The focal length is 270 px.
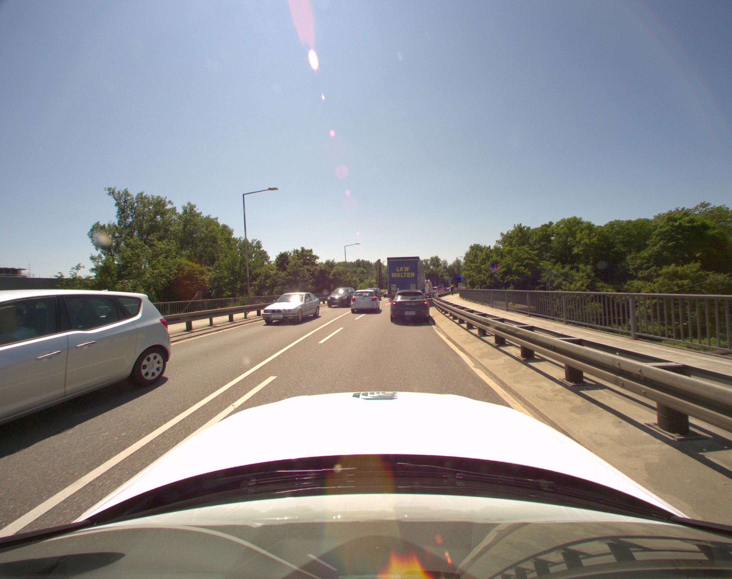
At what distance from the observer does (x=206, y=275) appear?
5539 centimetres

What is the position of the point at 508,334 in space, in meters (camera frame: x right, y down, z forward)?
(2.59, 0.86, 5.16)

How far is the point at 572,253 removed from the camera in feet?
215

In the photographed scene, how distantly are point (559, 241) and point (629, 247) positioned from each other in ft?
48.0

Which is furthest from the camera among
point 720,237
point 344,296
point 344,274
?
point 720,237

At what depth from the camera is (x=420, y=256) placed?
22200 mm

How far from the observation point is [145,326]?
4.45m

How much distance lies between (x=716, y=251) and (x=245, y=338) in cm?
7665

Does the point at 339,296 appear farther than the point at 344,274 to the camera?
No

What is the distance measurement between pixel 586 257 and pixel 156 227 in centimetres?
9268

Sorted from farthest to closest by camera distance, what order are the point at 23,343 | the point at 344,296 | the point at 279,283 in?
the point at 279,283 > the point at 344,296 > the point at 23,343

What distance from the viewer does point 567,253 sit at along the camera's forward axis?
63.1 metres

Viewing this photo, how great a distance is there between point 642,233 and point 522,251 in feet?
91.8

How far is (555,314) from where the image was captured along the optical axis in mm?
8888

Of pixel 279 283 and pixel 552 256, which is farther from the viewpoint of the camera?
pixel 552 256

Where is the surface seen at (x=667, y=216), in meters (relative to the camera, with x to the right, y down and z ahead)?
(57.45, -13.69, 53.04)

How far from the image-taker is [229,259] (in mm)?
49191

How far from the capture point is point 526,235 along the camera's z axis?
69.0 meters

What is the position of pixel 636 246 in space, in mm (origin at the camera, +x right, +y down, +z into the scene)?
(60710, -9255, 62736)

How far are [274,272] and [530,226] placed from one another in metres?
60.3

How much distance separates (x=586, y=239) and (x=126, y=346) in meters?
72.5

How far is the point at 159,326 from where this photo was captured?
15.5 feet

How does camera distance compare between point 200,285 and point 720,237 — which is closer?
point 200,285
